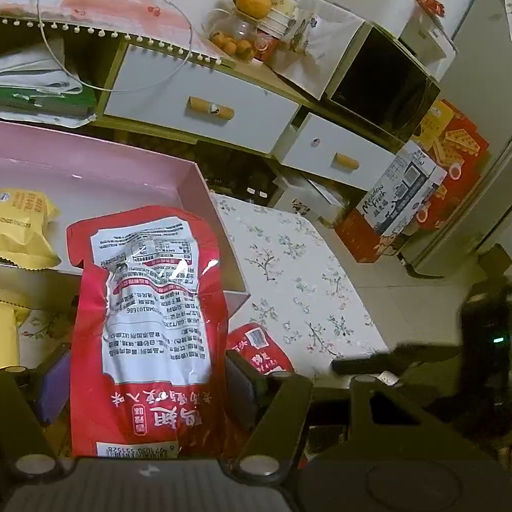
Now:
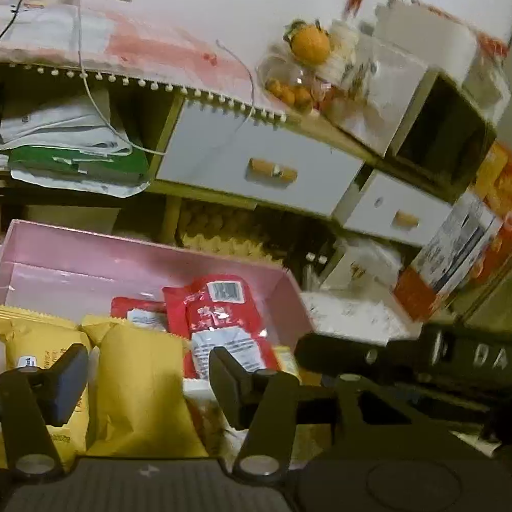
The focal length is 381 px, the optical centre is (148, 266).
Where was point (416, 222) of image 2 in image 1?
[356, 165]
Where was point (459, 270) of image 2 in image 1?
[402, 214]
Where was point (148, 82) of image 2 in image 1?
[96, 30]
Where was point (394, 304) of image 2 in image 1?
[338, 244]
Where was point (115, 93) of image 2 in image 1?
[70, 42]
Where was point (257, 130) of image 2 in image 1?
[194, 72]
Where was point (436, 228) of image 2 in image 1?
[380, 174]
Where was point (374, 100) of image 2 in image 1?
[311, 50]
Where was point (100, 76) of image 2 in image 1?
[55, 26]
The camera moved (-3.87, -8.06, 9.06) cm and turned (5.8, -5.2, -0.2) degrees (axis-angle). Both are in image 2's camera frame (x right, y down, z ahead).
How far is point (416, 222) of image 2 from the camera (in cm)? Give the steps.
In image 1: (356, 165)
Lens distortion: too large to triangulate
Estimated depth ≈ 89.7 cm
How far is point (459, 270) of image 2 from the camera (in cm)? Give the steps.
In image 1: (402, 214)
Lens distortion: too large to triangulate
Estimated depth ≈ 90.5 cm
